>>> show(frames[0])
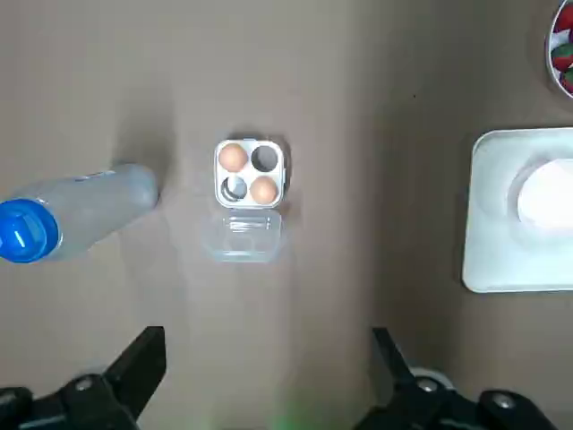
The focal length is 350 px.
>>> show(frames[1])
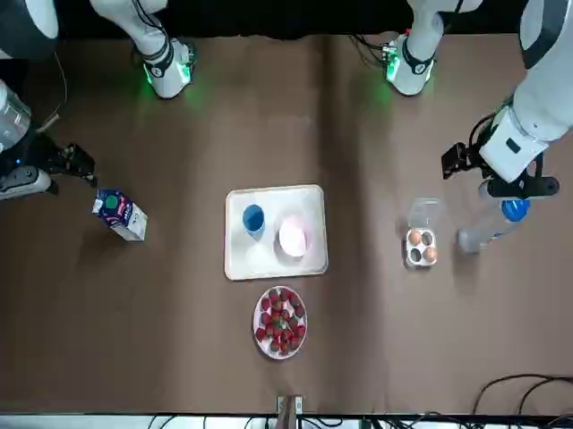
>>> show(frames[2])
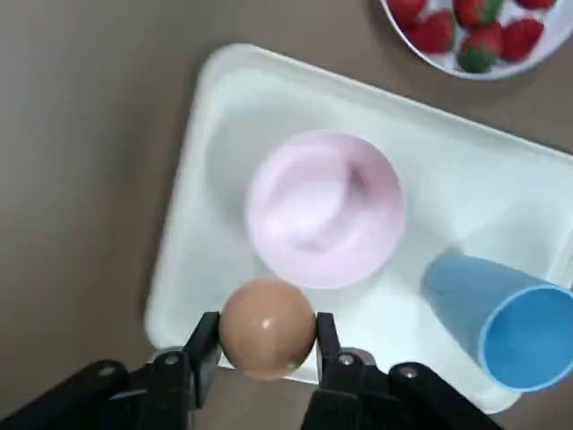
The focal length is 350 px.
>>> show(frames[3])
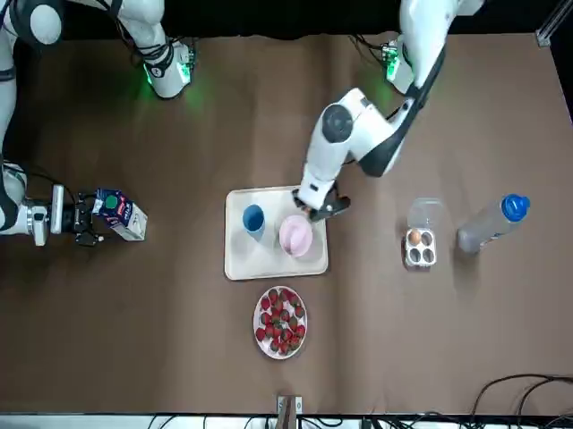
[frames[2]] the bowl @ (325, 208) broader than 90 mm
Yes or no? yes
